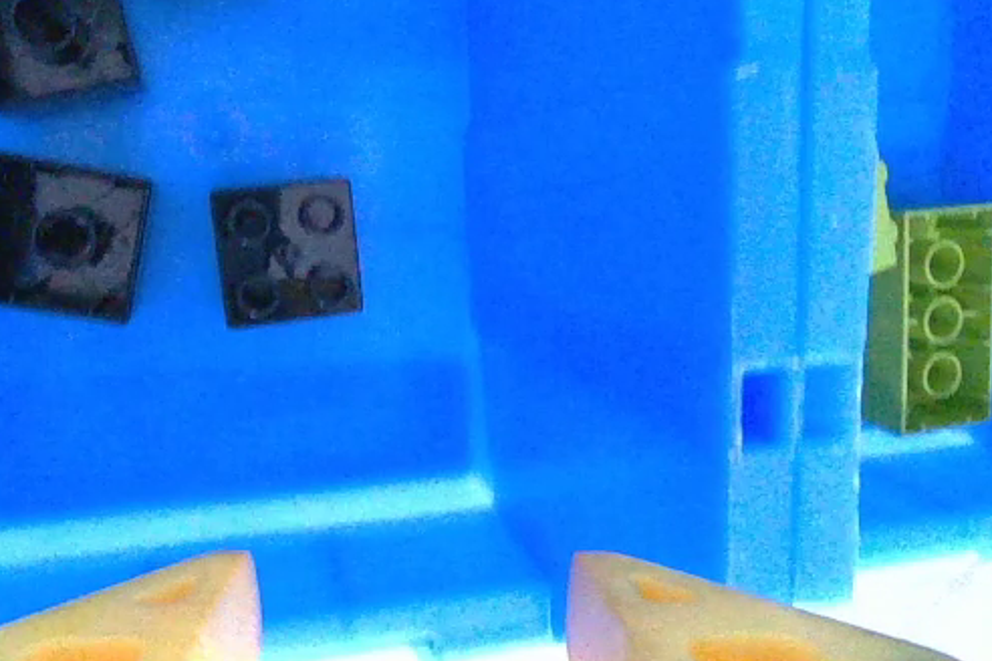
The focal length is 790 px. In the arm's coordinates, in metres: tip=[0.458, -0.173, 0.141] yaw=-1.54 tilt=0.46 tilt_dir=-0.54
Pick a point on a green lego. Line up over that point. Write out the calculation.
Green lego: at (932, 311)
Going straight down, the gripper lands at: (293, 400)
Gap right in the picture ≈ 0.184 m
Gap up in the picture ≈ 0.019 m
Picture right, in the arm's axes = (cos(yaw), sin(yaw)) = (cos(-1.54), sin(-1.54)) = (0.031, -1.000)
Picture up, in the arm's axes = (-sin(yaw), cos(yaw)) = (1.000, 0.031)
Move = gap right × picture right + gap up × picture up = 0.184 × (0.031, -1.000) + 0.019 × (1.000, 0.031) = (0.025, -0.183) m
Target = tip + move = (0.458, -0.173) + (0.025, -0.183) = (0.483, -0.356) m
Length of the move = √(0.025² + (-0.183)²) = 0.185 m
Lined up to begin with (within 0.02 m)? 0.185 ≥ 0.02, so no
